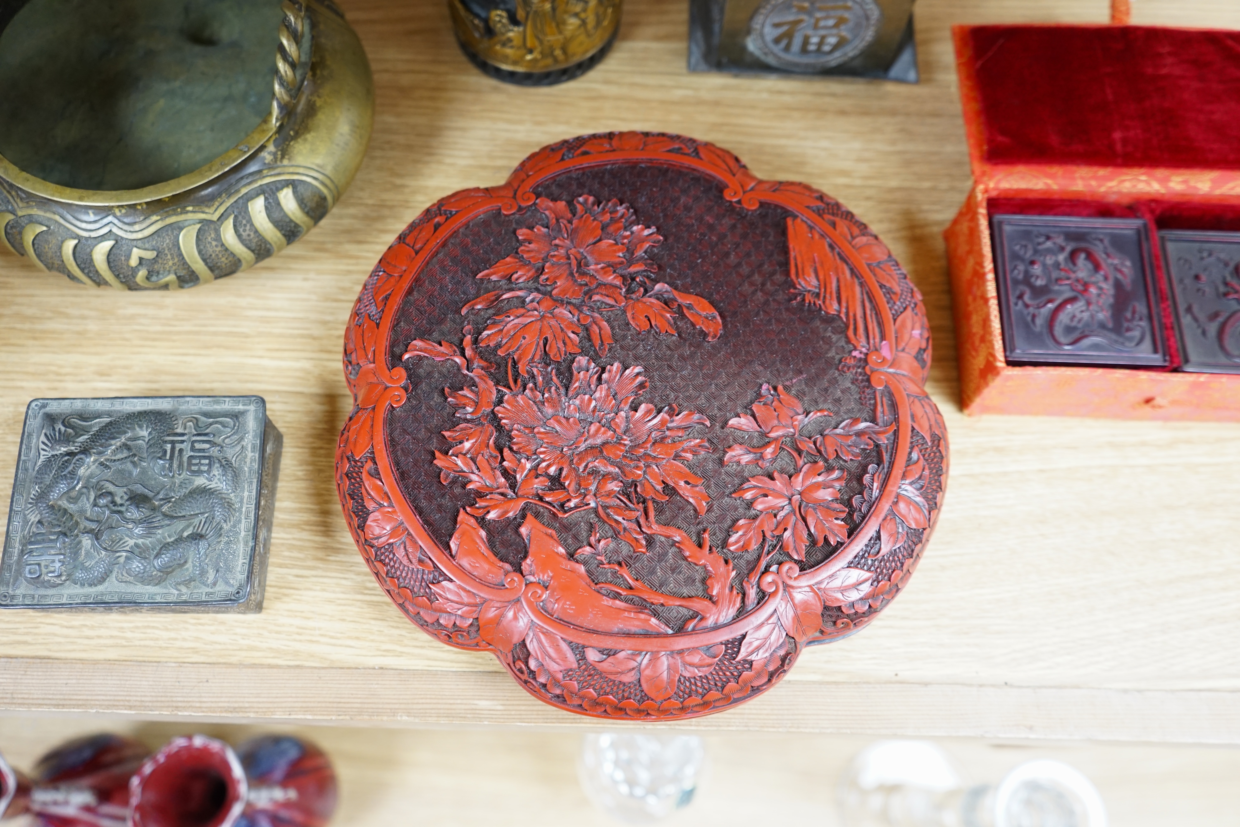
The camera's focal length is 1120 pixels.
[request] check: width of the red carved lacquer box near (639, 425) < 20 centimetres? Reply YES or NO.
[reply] NO
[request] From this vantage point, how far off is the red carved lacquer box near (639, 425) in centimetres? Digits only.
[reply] 53.9
